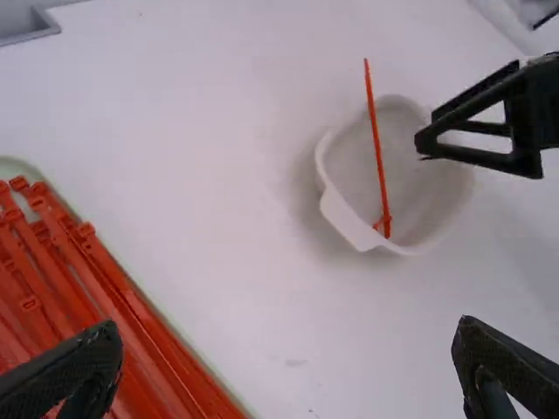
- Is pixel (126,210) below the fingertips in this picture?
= no
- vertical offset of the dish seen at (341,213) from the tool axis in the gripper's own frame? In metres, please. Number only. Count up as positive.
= -0.051
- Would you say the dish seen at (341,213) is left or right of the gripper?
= right
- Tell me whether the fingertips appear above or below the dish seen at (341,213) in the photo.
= below
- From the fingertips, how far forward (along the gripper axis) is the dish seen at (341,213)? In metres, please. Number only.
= 0.182
